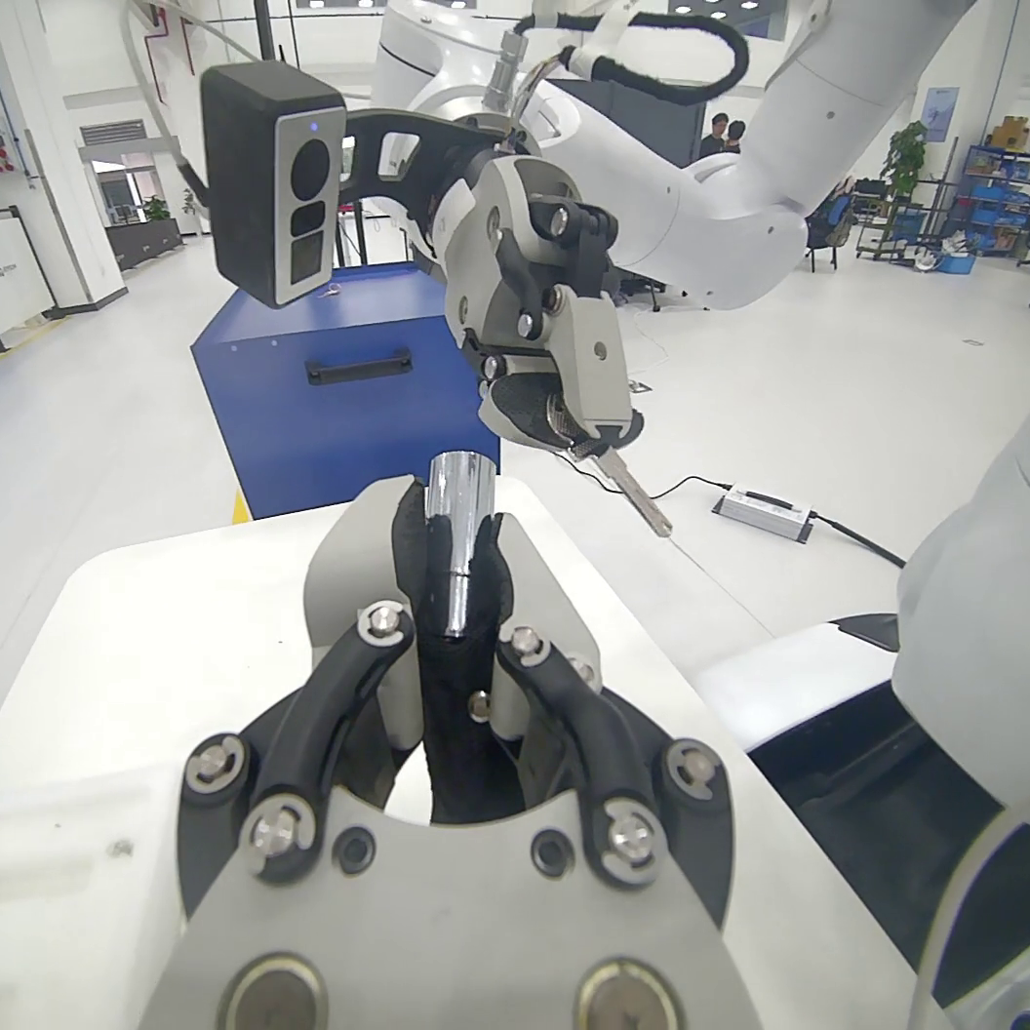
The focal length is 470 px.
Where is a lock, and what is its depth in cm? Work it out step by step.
Location: (461, 499)
Opposite edges: (451, 635), (462, 450)
Apparent span = sqrt((462 - 451)^2 + (635 - 450)^2) = 185 px
Real span: about 4.9 cm
Depth = focal length * real span / apparent span = 470 * 4.9 / 185 = 12.4 cm
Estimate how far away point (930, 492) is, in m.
1.648
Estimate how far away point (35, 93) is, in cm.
369.4
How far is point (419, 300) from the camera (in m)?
0.771
